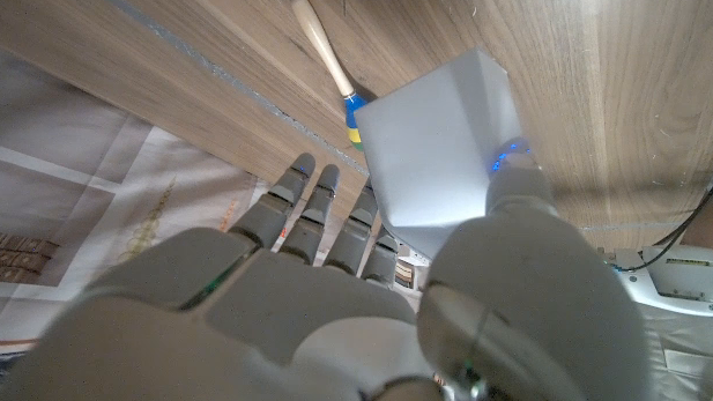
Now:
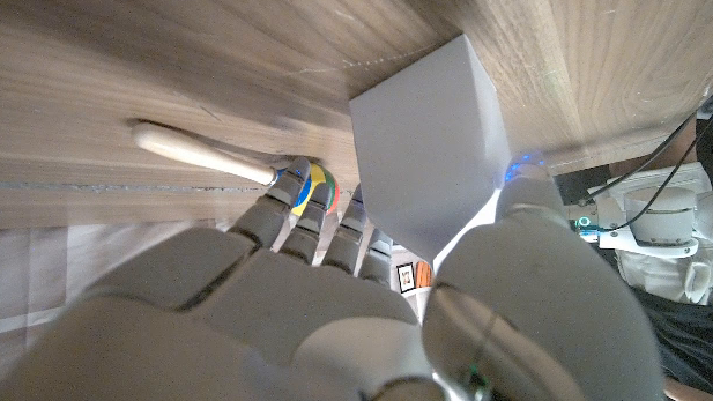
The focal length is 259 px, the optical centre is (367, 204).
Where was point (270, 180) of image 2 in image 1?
[350, 93]
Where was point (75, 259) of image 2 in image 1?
[145, 153]
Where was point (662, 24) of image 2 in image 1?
[671, 19]
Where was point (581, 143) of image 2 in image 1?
[605, 189]
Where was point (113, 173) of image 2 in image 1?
[239, 55]
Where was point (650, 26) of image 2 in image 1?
[662, 17]
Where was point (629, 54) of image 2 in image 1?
[647, 50]
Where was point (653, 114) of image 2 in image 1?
[672, 163]
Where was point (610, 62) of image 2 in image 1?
[633, 56]
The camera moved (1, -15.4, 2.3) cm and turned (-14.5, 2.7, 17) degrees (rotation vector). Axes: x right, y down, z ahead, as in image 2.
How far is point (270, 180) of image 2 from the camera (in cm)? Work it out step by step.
Same point in image 1: (350, 93)
Lens distortion: small, but non-square pixels can throw off triangulation
Depth ~ 23.4 cm
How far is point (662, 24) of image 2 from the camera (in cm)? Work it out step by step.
Same point in image 1: (671, 19)
Lens distortion: small, but non-square pixels can throw off triangulation
Depth ~ 14.5 cm
